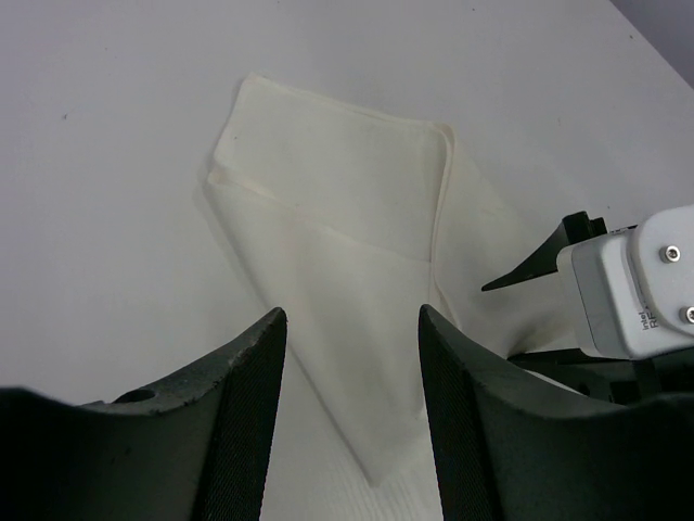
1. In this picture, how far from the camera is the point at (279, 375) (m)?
about 0.138 m
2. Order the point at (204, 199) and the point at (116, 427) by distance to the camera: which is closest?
the point at (116, 427)
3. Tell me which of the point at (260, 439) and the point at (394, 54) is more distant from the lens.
the point at (394, 54)
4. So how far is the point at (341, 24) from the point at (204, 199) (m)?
about 0.284 m
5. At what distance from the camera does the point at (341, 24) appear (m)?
about 0.476 m
